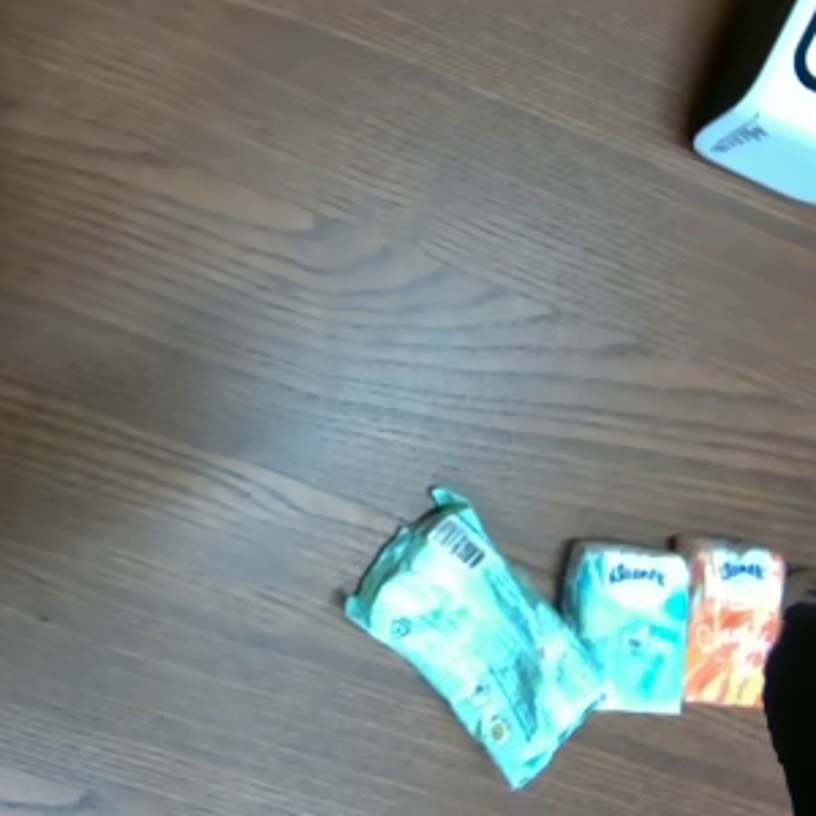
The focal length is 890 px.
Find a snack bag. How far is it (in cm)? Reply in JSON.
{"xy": [626, 583], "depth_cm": 42.0}
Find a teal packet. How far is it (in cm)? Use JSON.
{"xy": [444, 602], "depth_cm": 40.8}
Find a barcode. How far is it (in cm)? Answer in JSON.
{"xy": [452, 534], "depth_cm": 41.1}
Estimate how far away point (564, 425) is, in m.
0.447
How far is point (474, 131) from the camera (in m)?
0.446
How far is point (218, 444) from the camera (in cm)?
41.4
